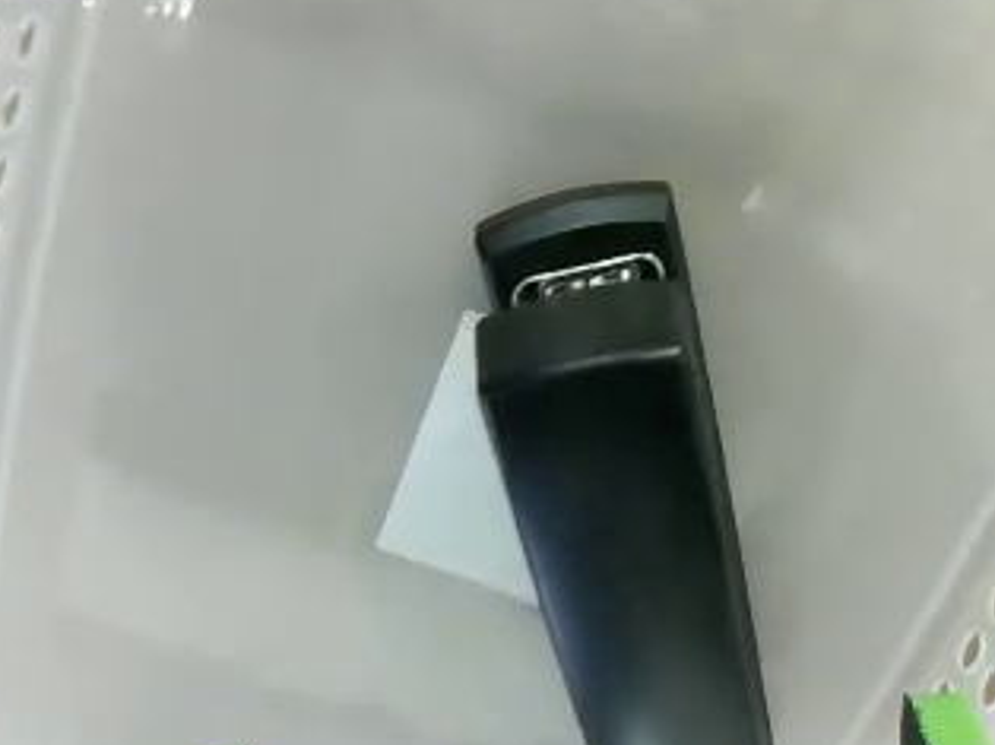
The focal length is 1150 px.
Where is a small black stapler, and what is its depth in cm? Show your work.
Location: (622, 550)
Endpoints: (524, 551), (733, 511)
Size in pixels = sqrt((733 - 524)^2 + (551 - 511)^2) = 213 px
Actual size: about 2.9 cm
Depth = focal length * actual size / size in pixels = 1150 * 2.9 / 213 = 15.7 cm
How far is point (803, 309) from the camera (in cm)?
19.2
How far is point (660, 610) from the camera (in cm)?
16.1
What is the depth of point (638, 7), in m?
0.173
